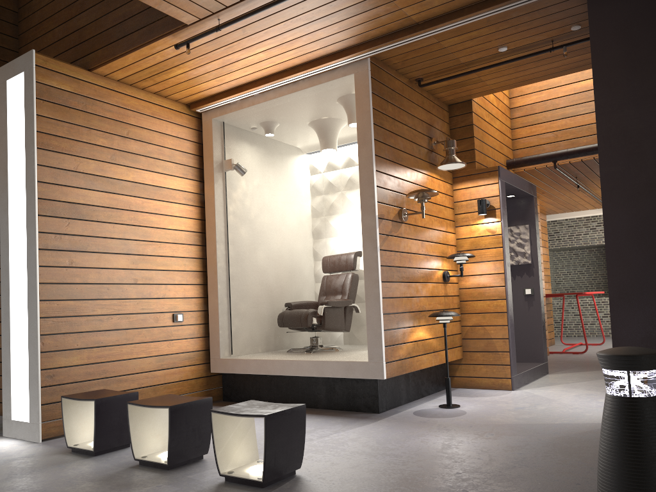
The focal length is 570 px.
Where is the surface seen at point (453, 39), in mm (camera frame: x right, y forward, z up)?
(1020, 4621, 1914)

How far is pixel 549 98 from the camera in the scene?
6.95 metres

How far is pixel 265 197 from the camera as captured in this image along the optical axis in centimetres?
645

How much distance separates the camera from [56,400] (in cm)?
446

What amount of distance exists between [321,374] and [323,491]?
2.11 m

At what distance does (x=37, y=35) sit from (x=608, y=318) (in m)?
11.7

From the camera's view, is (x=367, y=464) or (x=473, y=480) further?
(x=367, y=464)

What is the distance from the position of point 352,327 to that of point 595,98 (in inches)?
149

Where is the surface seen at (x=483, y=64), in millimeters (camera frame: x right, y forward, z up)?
(1408, 5141, 1903)

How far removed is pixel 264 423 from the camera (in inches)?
116

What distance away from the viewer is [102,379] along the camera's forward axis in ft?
15.8

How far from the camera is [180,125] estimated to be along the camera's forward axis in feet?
18.8

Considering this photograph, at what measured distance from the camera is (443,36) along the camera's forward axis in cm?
456

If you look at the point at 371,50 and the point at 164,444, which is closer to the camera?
the point at 164,444

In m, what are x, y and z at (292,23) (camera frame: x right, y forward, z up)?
(-0.27, 4.24, 1.88)

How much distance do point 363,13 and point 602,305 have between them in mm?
10414

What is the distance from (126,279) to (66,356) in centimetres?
85

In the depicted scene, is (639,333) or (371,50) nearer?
(639,333)

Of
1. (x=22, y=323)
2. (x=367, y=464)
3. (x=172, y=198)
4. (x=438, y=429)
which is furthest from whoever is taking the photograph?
(x=172, y=198)

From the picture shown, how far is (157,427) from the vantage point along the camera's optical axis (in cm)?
375

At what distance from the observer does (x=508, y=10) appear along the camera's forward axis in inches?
161

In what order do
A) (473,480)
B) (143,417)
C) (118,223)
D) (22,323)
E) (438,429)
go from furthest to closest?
(118,223) → (22,323) → (438,429) → (143,417) → (473,480)

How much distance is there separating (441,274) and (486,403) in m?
1.35
